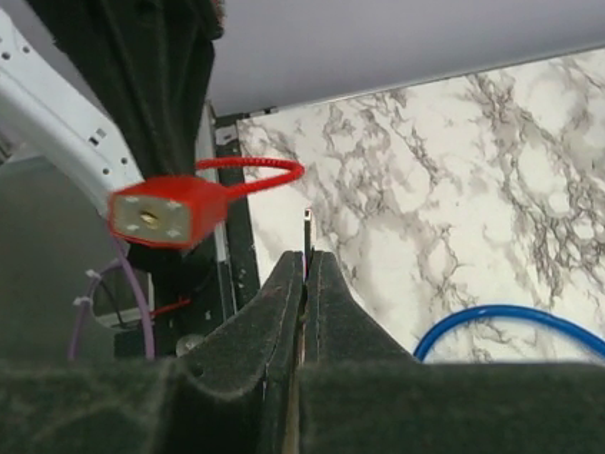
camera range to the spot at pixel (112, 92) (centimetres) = 21.4
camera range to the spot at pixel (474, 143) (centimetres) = 70.0
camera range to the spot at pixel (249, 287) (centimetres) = 62.3
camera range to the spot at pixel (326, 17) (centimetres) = 73.2
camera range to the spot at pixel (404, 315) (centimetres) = 57.1
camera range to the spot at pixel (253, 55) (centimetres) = 75.8
